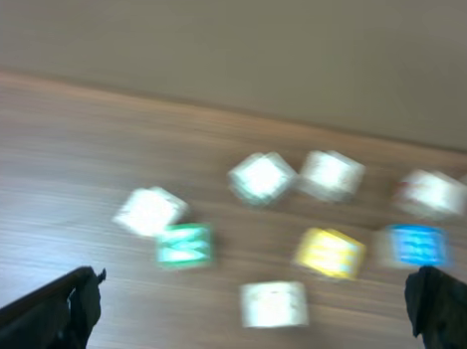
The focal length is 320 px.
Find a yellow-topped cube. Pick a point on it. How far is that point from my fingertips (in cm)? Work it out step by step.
Where the fingertips would meet: at (254, 285), depth ≈ 9.5 cm
Yellow-topped cube: at (330, 254), depth ≈ 25.6 cm
Ahead = object depth − fingertip depth = 25.6 − 9.5 = 16.1 cm
Right of the fingertips ≈ 5.8 cm
Down from the fingertips ≈ 3.2 cm
Total distance = √(ahead² + right² + down²) = √(16.1² + 5.8² + 3.2²) = 17.4 cm
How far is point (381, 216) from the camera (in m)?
0.306
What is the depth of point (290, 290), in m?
0.243
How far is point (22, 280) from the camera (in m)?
0.256
